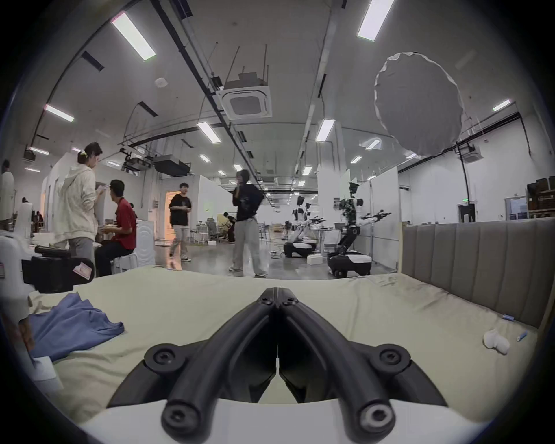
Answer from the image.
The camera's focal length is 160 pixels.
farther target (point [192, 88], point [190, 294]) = point [192, 88]
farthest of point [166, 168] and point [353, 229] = point [166, 168]
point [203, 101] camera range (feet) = 14.3
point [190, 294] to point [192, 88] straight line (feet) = 20.0
